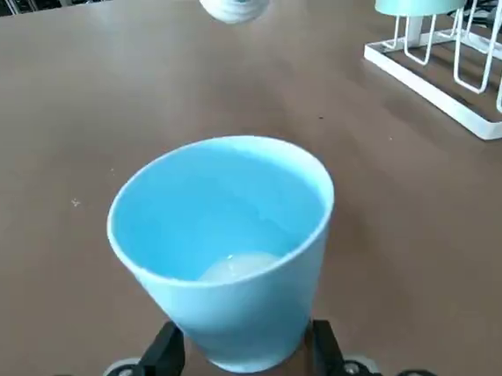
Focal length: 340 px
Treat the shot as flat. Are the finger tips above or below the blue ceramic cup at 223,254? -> below
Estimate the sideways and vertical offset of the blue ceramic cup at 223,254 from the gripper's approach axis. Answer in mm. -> left by 15 millimetres / up by 31 millimetres
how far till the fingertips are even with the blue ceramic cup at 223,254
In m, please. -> ~0.020 metres
